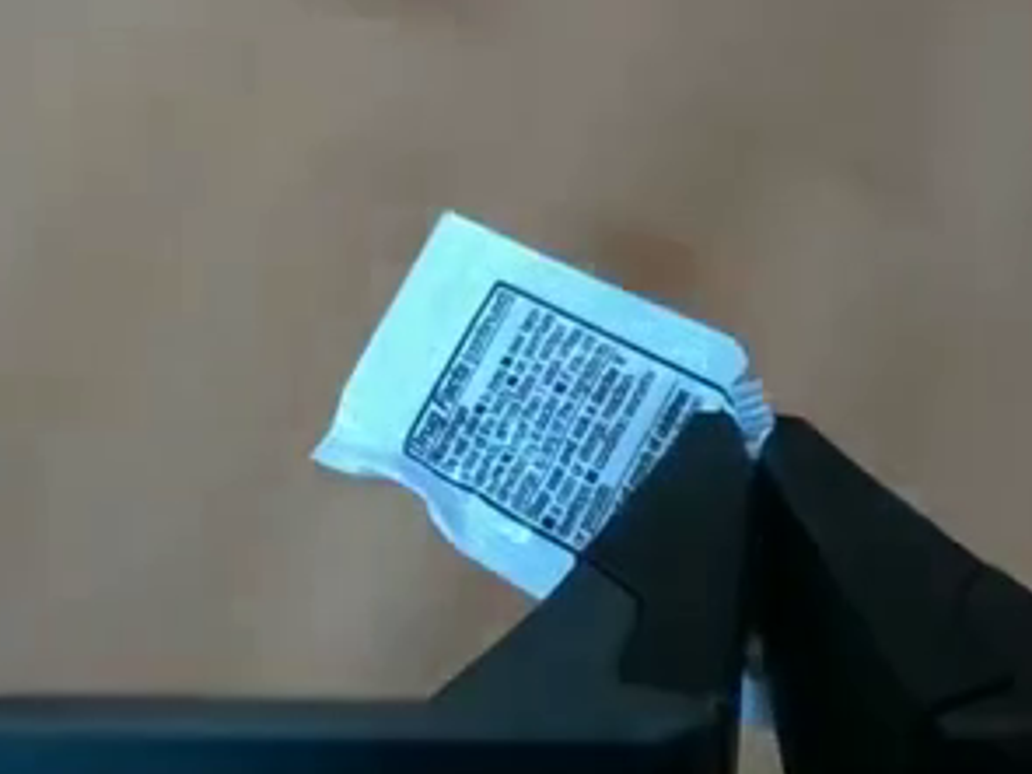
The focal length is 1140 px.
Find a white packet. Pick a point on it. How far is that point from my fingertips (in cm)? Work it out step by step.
Where the fingertips would meet: at (764, 487), depth ≈ 11.0 cm
White packet: at (529, 383), depth ≈ 11.1 cm
Ahead = object depth - fingertip depth = 11.1 - 11.0 = 0.1 cm
Right of the fingertips ≈ -2.3 cm
Down from the fingertips ≈ -1.0 cm
Straight-line distance = √(ahead² + right² + down²) = √(0.1² + (-2.3)² + (-1.0)²) = 2.5 cm
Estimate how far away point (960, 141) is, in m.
0.313
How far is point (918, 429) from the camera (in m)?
0.254
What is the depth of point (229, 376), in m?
0.187
